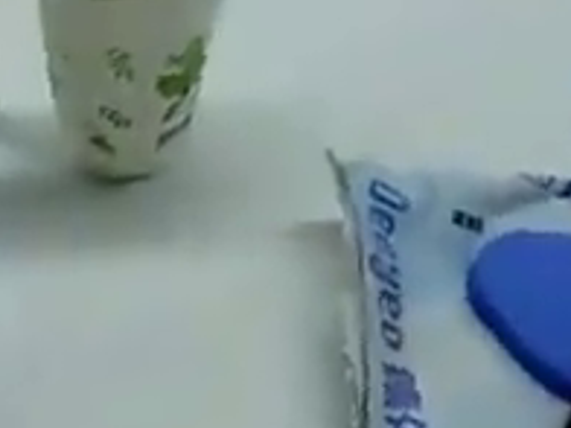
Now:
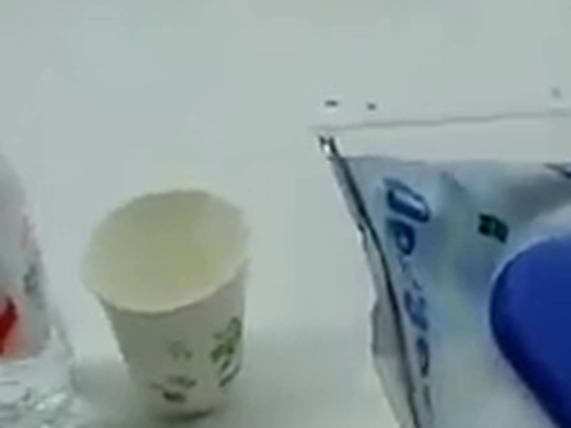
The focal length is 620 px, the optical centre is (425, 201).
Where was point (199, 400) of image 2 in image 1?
[132, 158]
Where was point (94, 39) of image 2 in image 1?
out of view
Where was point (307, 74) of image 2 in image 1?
out of view
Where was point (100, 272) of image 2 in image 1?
out of view
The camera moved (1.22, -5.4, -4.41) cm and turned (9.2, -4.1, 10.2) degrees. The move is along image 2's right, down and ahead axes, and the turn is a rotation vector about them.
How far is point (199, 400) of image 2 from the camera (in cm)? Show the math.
Same point in image 1: (132, 158)
Lens distortion: too large to triangulate
Depth by eye ≈ 24.8 cm
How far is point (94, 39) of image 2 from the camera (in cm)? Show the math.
Same point in image 1: out of view, so can't triangulate
Depth by eye ≈ 58.2 cm
